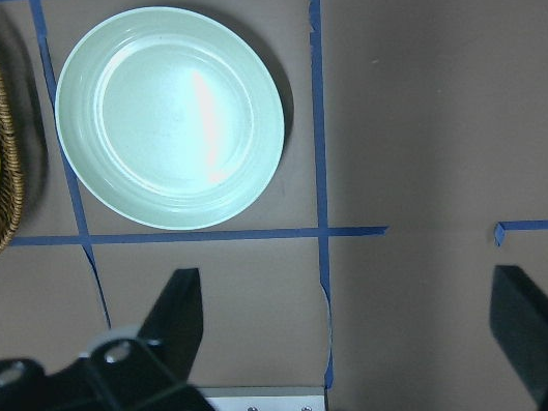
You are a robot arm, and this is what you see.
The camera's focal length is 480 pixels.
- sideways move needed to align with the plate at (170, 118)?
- Left 5.7 inches
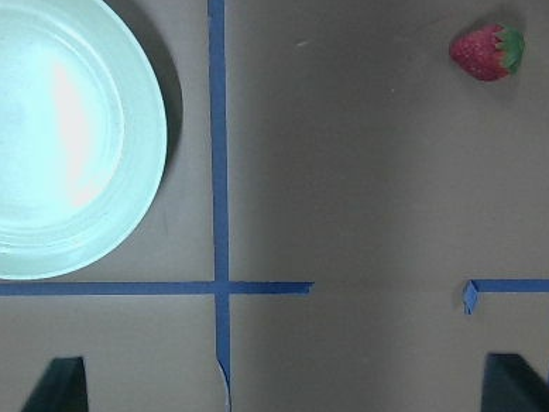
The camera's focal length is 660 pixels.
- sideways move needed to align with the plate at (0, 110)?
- Left 6.4 inches
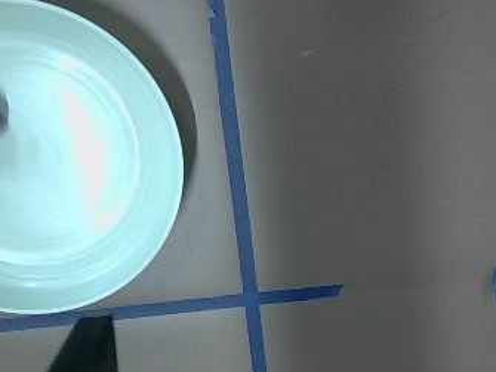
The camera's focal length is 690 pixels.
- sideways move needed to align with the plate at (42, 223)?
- Left 6.5 inches
